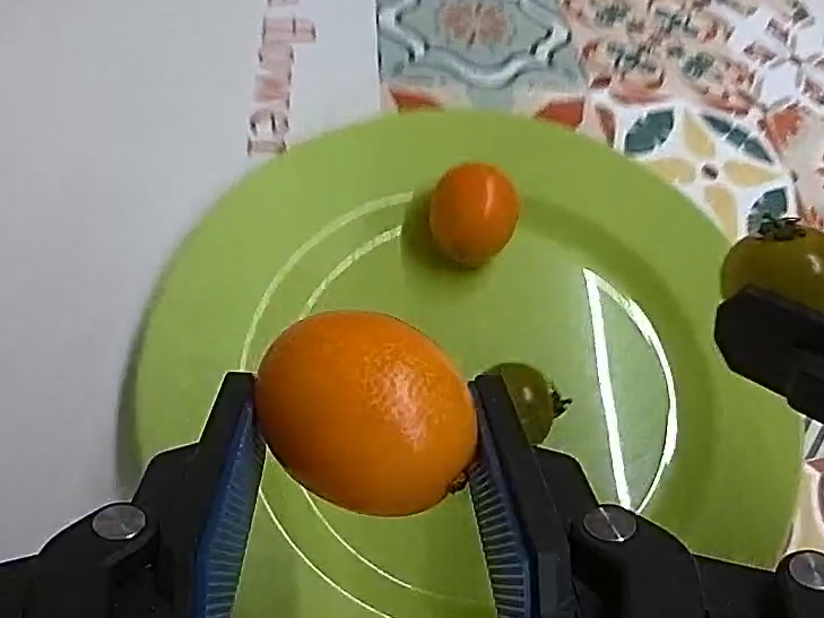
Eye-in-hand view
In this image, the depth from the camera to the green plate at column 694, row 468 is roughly 19.9 centimetres.
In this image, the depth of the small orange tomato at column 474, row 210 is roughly 22.8 centimetres.
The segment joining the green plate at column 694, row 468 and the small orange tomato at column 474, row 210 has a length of 11.4 centimetres.
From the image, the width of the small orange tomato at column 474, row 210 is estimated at 3.1 centimetres.
